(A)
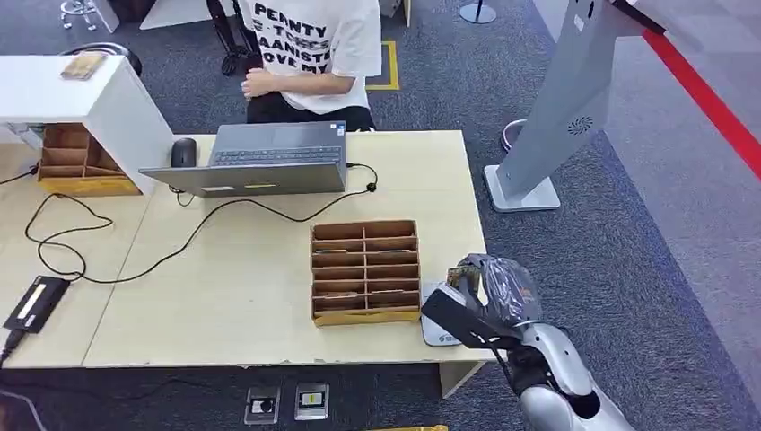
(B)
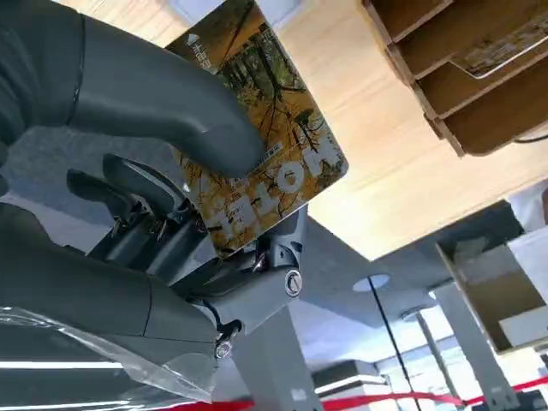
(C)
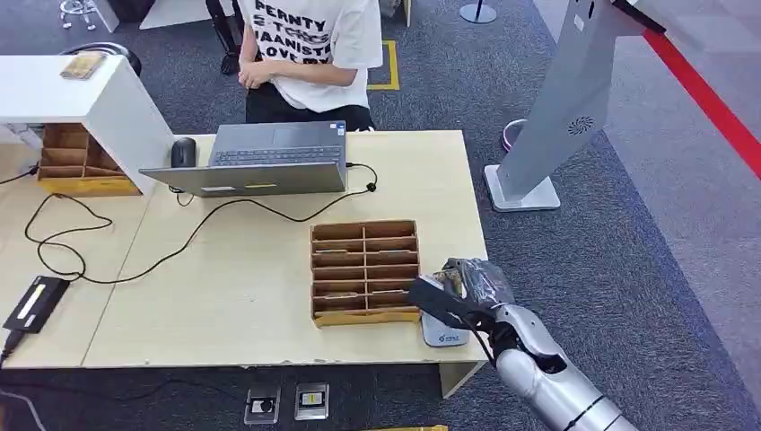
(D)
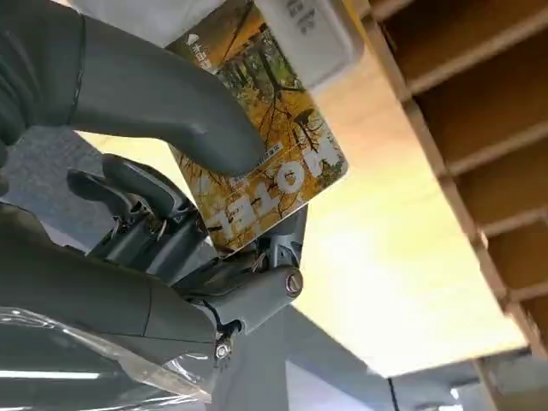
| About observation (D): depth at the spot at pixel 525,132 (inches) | 4.1 |
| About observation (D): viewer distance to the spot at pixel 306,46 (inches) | 6.6 |
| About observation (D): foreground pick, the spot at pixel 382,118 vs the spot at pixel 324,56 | spot at pixel 324,56 |
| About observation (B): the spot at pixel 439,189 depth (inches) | 20.1 |
